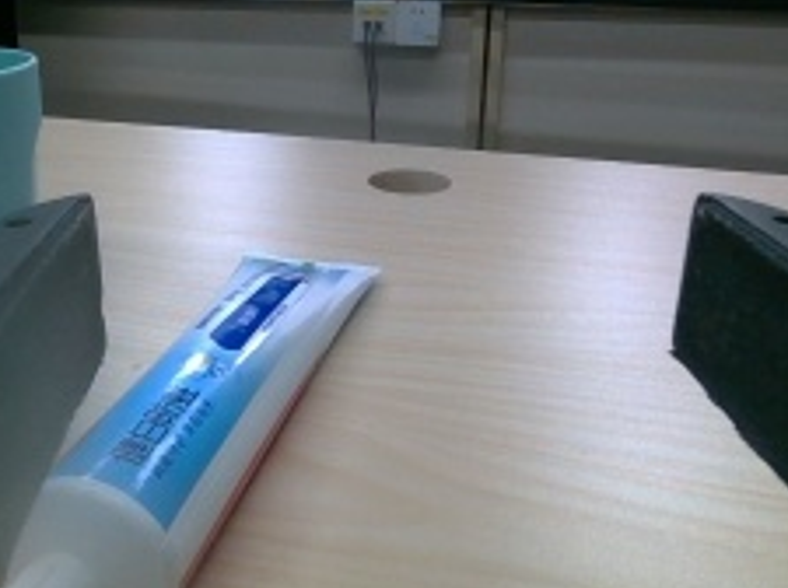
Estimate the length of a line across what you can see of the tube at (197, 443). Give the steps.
True size ≈ 3.5 cm
Opposite edges: (124, 399), (250, 476)
Size in pixels = sqrt((250 - 124)^2 + (476 - 399)^2) = 148 px
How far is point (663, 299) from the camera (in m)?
0.307
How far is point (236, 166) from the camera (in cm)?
48.6
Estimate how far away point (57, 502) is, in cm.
14.5
